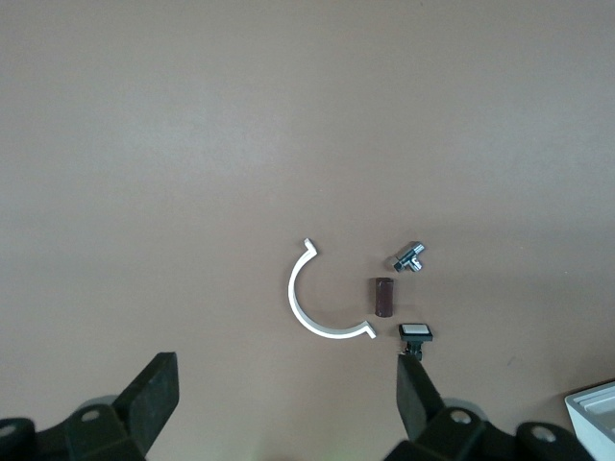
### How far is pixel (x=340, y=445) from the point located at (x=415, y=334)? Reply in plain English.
Looks like 10 inches.

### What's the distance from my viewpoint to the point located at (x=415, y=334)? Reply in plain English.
Approximately 24 inches.

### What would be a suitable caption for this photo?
Small parts between dark gripper fingers

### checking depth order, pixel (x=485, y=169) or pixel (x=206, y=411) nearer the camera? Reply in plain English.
Pretty sure it's pixel (x=485, y=169).

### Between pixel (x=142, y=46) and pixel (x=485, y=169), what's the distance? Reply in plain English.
Straight line: 23 inches.

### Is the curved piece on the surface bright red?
No, the curved piece is white.

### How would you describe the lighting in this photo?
Soft, even and slightly dim

